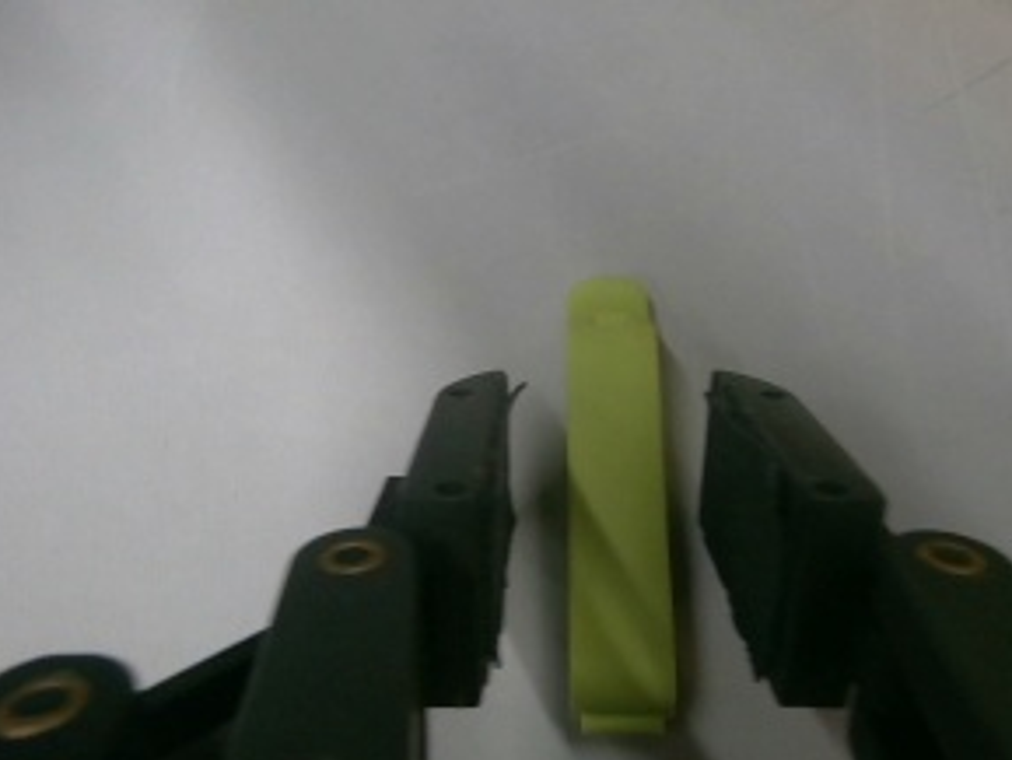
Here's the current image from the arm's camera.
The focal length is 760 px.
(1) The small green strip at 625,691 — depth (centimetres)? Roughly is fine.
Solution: ~9 centimetres
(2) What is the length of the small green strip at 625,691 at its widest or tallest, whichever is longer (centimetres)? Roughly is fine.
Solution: ~7 centimetres
